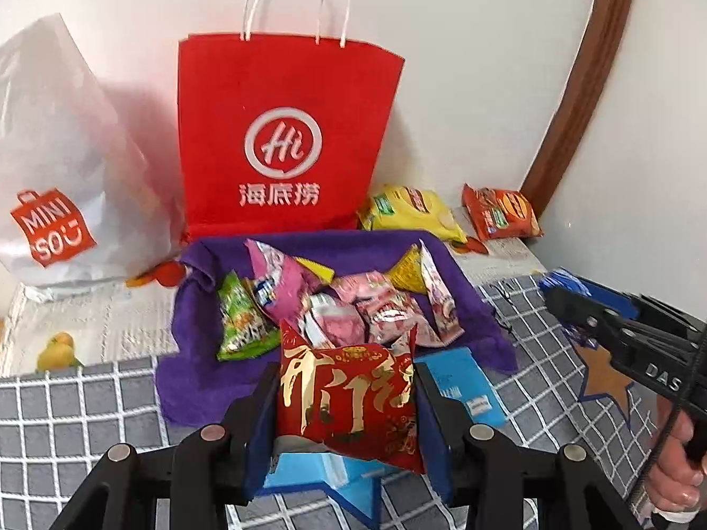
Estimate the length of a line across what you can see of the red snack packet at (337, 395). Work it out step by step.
Real size: about 4.2 cm
Endpoints: (279, 392), (413, 401)
Apparent size = sqrt((413 - 279)^2 + (401 - 392)^2) = 134 px
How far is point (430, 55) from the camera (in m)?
0.38
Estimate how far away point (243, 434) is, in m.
0.07
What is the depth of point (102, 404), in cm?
22.8
